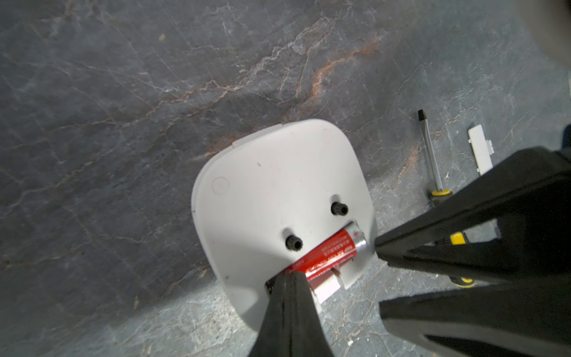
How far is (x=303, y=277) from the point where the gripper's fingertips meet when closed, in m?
0.012

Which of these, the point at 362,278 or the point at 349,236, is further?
the point at 362,278

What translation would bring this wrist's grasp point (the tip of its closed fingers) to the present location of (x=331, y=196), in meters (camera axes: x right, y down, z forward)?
(0.023, -0.039, 0.012)

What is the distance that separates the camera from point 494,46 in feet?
0.824

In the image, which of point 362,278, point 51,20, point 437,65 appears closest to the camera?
point 51,20

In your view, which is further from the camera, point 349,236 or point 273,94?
point 273,94

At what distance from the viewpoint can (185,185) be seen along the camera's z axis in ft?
0.373

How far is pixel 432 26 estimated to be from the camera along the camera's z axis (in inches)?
8.00

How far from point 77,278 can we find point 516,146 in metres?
0.446

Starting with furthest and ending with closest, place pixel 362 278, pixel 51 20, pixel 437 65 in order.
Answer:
pixel 437 65, pixel 362 278, pixel 51 20

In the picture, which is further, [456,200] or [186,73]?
[186,73]

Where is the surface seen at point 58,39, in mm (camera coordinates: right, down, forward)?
(-109, -59, 94)

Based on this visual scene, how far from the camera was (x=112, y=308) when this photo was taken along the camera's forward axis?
0.100 meters

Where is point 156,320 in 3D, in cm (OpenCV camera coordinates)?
(-7.1, 7.4, 10.7)

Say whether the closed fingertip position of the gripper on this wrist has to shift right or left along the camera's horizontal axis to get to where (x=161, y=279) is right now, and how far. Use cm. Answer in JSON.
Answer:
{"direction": "left", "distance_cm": 6.9}

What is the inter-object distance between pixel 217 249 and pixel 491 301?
0.353ft

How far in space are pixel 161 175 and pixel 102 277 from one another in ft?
0.176

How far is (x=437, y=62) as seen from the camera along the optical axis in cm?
20.5

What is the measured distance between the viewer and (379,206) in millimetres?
169

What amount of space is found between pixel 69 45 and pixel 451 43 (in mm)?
316

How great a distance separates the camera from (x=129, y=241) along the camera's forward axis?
0.338 ft

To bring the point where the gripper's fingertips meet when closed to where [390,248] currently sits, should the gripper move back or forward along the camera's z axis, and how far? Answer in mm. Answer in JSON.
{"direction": "forward", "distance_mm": 18}

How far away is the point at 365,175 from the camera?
164 mm

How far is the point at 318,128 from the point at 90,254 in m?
0.127

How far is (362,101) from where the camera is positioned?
165mm

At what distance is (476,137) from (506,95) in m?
0.099

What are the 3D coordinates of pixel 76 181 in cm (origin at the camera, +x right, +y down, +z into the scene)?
(-10.2, 0.4, 9.6)
